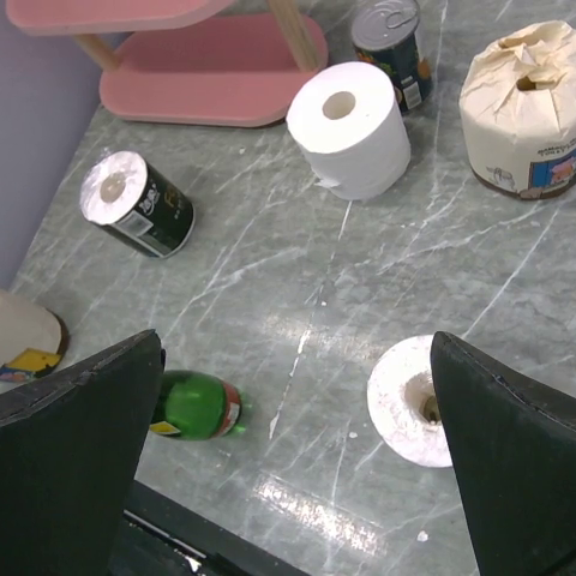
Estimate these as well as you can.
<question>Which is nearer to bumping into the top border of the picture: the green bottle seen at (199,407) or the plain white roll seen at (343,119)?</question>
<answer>the plain white roll</answer>
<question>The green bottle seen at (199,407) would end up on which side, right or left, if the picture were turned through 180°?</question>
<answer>right</answer>
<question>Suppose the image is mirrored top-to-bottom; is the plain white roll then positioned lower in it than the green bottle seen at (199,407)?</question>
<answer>yes</answer>
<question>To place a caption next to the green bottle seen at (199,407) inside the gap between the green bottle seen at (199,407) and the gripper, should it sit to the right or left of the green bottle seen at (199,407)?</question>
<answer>right</answer>
